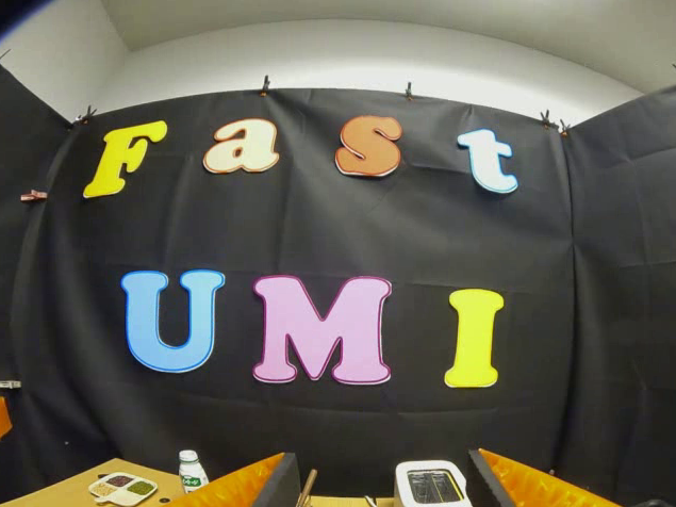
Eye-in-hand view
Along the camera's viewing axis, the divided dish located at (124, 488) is 53.2 cm out.
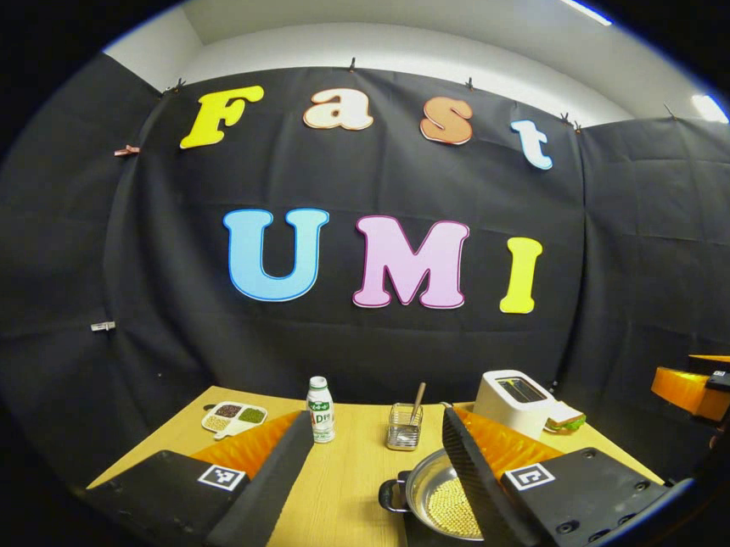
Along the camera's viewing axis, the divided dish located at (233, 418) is 54.6 cm out.
